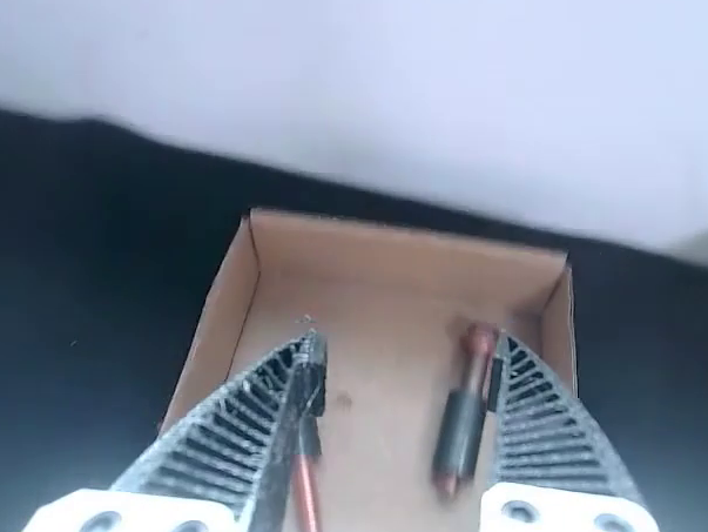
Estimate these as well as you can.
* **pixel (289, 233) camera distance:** 0.268 meters
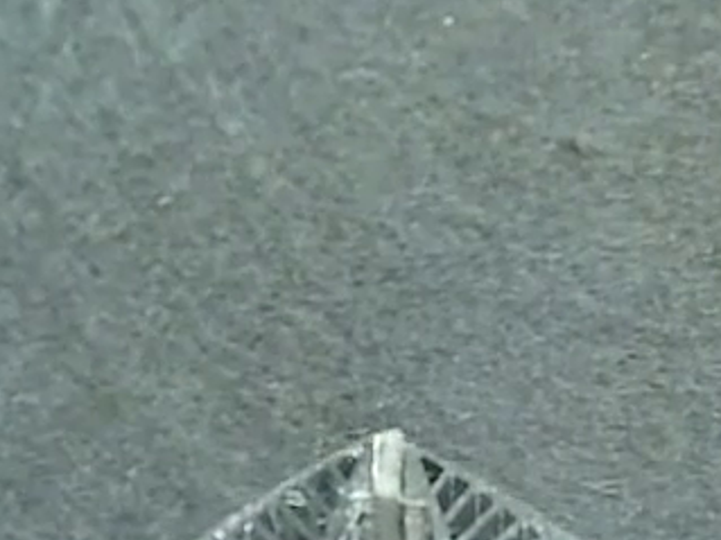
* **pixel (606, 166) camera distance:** 0.119 meters
